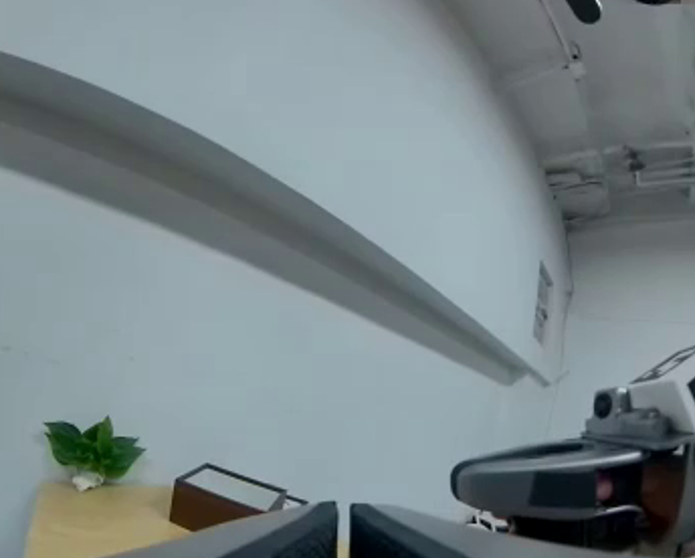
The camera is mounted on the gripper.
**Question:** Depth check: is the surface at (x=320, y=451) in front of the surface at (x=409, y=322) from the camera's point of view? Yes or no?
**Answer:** Yes.

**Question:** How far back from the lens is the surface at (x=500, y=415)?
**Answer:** 74.8 in.

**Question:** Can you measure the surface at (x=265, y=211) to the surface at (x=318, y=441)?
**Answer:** 28.5 in.

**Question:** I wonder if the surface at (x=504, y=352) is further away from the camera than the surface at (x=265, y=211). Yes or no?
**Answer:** Yes.

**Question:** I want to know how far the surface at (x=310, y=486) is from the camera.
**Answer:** 32.8 in.

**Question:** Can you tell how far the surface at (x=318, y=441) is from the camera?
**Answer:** 34.7 in.

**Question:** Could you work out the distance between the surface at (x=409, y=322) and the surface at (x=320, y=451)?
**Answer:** 24.9 in.

